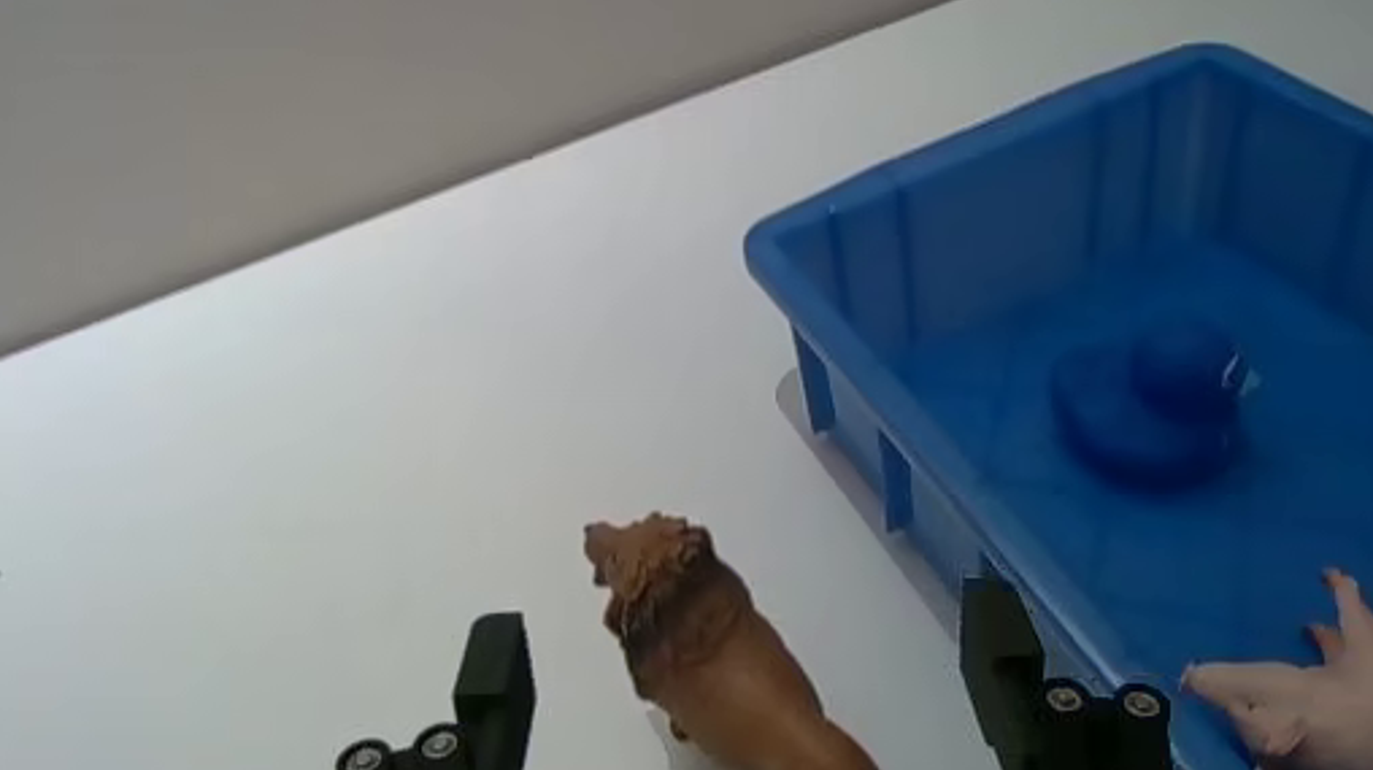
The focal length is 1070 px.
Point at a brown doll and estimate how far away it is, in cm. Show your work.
Pixel: (709, 660)
Endpoints: (678, 737), (790, 657)
Span in pixels = sqrt((790 - 678)^2 + (737 - 657)^2) = 138 px
True span: about 2.8 cm
Distance = focal length * true span / span in pixels = 1070 * 2.8 / 138 = 21.7 cm
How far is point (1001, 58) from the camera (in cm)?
50.0
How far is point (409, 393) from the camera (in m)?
0.385
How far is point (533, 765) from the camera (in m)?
0.270
